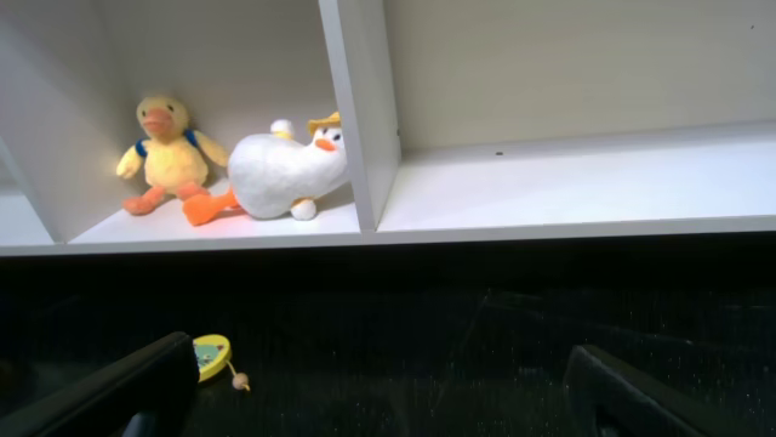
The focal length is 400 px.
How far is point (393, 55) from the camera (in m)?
0.428
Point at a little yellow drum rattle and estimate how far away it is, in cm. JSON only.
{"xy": [211, 345], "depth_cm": 34.4}
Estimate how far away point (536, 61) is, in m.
0.419
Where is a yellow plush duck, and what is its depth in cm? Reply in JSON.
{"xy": [176, 168], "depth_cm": 43.4}
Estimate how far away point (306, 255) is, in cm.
47.1
